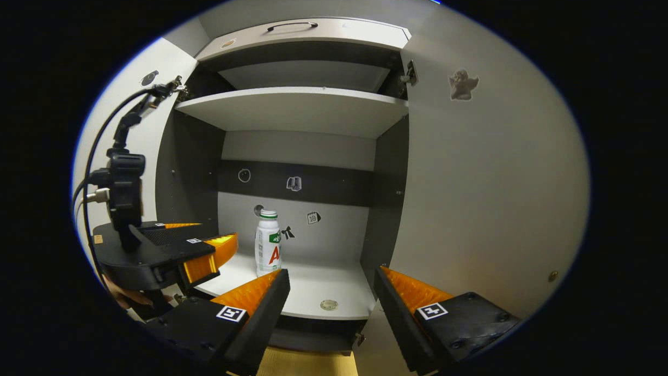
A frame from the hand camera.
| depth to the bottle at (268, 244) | 32 centimetres |
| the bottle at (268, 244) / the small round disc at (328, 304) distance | 20 centimetres |
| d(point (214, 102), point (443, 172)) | 40 centimetres |
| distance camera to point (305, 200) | 48 centimetres |
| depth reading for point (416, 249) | 18 centimetres |
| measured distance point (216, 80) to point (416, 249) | 63 centimetres |
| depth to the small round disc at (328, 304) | 28 centimetres |
